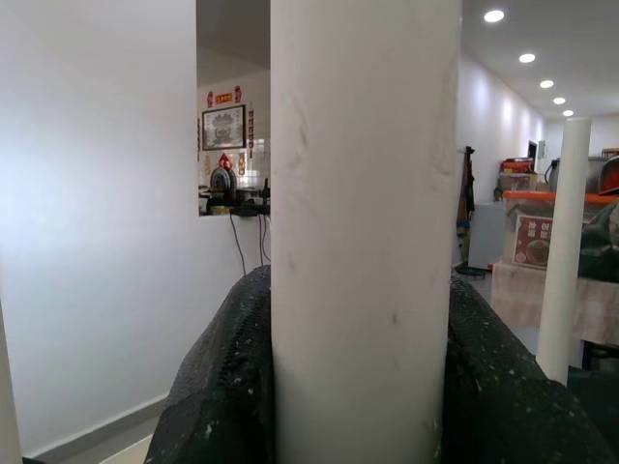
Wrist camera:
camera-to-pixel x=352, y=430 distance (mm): 59
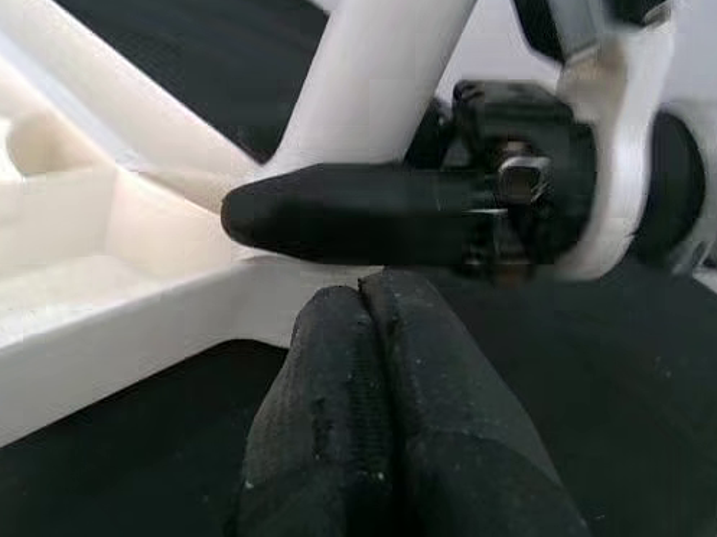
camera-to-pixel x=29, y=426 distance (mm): 159
